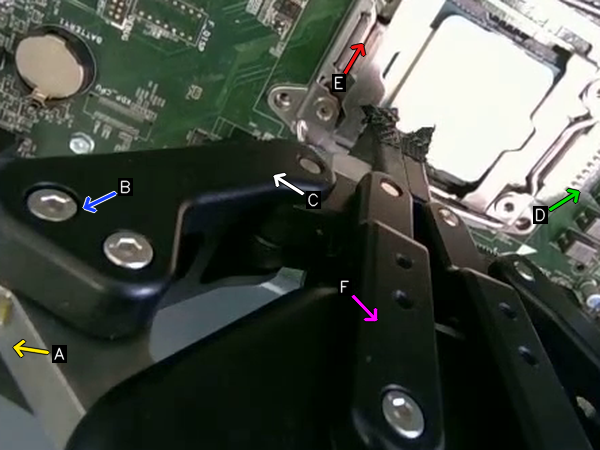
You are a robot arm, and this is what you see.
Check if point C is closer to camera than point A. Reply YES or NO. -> NO
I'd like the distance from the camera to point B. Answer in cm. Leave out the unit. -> 7.8
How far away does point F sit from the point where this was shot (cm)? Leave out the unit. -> 7.6
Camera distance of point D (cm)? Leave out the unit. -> 17.6
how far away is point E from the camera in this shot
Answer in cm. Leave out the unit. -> 15.0
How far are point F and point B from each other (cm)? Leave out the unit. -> 4.4
